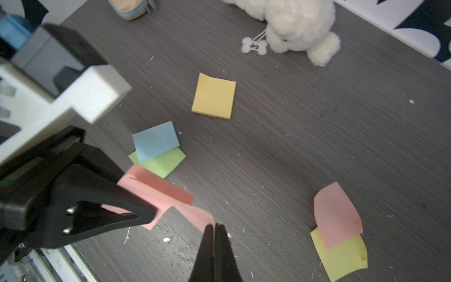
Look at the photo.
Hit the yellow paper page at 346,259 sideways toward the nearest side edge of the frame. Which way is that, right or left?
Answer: right
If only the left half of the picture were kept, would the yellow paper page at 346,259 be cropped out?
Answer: yes
